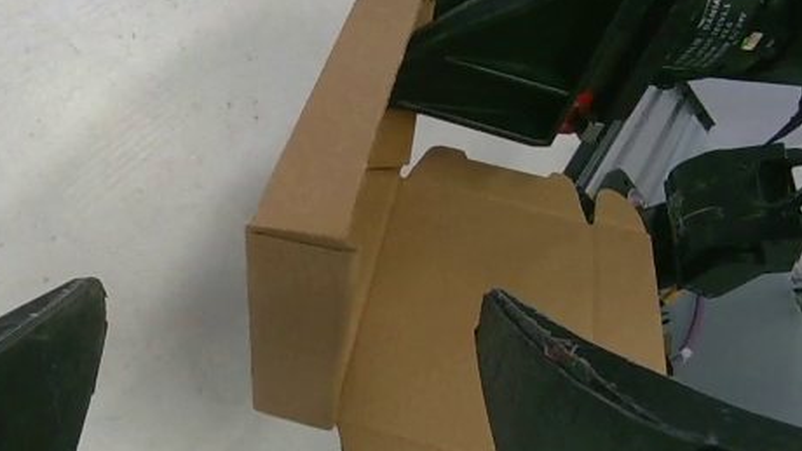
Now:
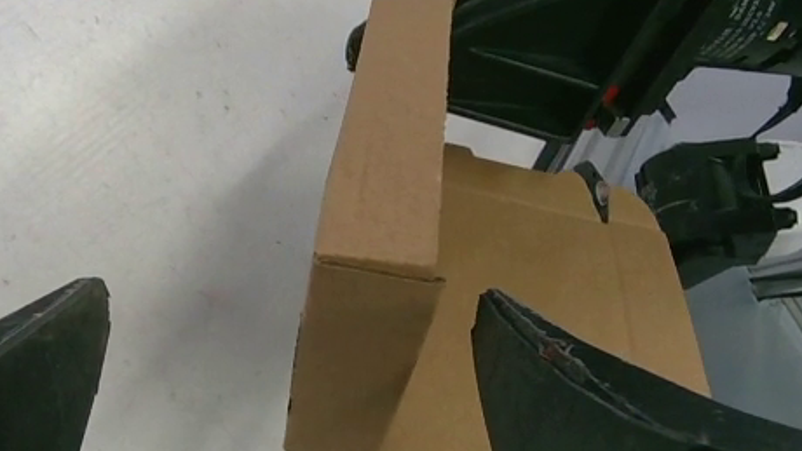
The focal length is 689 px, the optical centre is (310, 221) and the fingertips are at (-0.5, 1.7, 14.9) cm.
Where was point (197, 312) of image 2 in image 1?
[225, 310]
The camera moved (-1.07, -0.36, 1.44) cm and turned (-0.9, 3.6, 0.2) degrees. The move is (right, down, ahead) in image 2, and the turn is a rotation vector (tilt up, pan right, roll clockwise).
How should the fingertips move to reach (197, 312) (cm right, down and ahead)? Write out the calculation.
Match in image 1: (225, 310)
Lens distortion: small
Corrected for the turn = (225, 310) rotated by (0.9, -3.6, -0.2) degrees = (181, 300)
Disparity in x = 181 - 197 = -16 px
Pixels from centre = 181 - 310 = -129 px
Depth = (focal length * move right - pixels from centre * move ahead) / disparity = (689 * (-1.07) - (-129) * 1.44) / (-16) = (-737.23 - (-185.76)) / (-16) = -551.47 / (-16) = 34.5 cm
Right of the camera = (x - centre x) * depth / focal length = (197 - 310) * 34.5 / 689 = -5.7 cm
Down from the camera = (y - centre y) * depth / focal length = (312 - 221) * 34.5 / 689 = 4.6 cm
Offset = (right, down, depth) - fingertips = (-5.7, 4.6, 34.5) - (-0.5, 1.7, 14.9) = (-5.2, 2.9, 19.6) cm
Between the fingers? no
